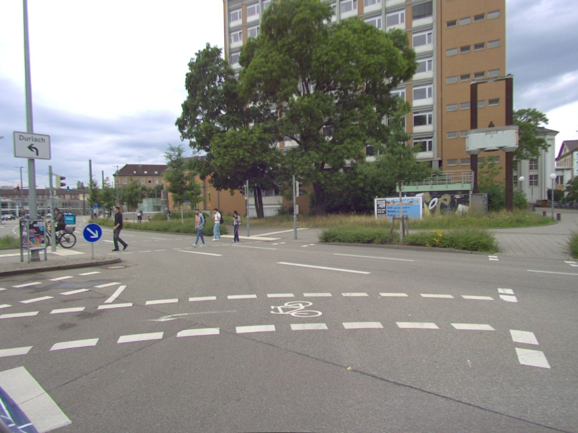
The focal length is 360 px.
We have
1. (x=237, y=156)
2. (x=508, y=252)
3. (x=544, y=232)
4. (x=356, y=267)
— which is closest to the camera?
(x=356, y=267)

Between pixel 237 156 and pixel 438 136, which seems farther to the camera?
pixel 438 136

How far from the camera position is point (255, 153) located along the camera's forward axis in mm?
28166

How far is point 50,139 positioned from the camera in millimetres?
11117

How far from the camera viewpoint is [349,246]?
651 inches

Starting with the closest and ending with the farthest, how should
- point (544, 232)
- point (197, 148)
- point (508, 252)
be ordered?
point (508, 252) < point (544, 232) < point (197, 148)

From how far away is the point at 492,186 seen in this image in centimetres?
3316

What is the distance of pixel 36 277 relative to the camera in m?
8.94

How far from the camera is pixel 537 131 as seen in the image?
6929cm

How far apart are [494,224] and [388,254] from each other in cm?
1148

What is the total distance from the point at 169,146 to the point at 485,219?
74.4 feet

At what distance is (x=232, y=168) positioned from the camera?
92.1 ft

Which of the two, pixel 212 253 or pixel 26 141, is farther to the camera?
pixel 212 253

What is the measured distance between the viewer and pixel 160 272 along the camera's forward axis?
9614 millimetres

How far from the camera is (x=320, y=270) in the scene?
32.7 ft

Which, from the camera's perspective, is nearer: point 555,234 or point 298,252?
point 298,252

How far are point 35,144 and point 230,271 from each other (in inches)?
281

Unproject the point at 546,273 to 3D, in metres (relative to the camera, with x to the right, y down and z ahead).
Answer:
(6.51, 1.41, 9.27)

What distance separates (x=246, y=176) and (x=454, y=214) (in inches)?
637

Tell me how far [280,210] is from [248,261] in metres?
33.0

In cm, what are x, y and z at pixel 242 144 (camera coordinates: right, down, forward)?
(-362, -544, 2784)

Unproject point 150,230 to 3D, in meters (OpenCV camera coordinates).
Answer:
(-12.41, 1.25, 31.94)

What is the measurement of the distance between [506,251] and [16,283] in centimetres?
1553
